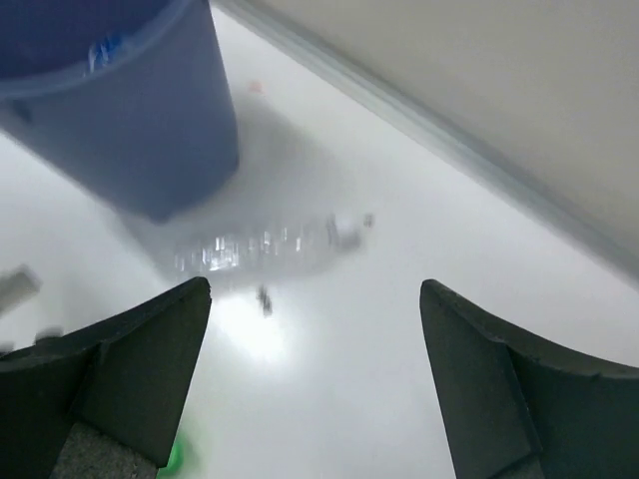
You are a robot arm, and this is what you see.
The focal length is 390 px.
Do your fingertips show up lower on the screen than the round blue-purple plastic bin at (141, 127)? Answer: yes
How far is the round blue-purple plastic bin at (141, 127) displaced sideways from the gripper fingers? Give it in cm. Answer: 14.9 centimetres left
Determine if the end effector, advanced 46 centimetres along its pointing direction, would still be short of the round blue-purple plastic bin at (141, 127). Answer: no
